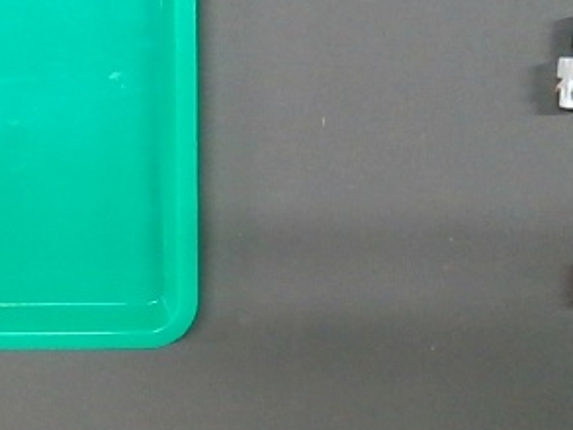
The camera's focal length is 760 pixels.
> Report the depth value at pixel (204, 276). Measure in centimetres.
57.6 centimetres.
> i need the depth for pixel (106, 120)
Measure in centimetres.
53.6 centimetres.
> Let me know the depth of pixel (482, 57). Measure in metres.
0.566 metres.
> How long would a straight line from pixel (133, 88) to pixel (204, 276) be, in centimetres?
15.1 centimetres.
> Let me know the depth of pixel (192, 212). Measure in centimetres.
53.7 centimetres.
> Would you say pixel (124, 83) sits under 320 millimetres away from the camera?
No.
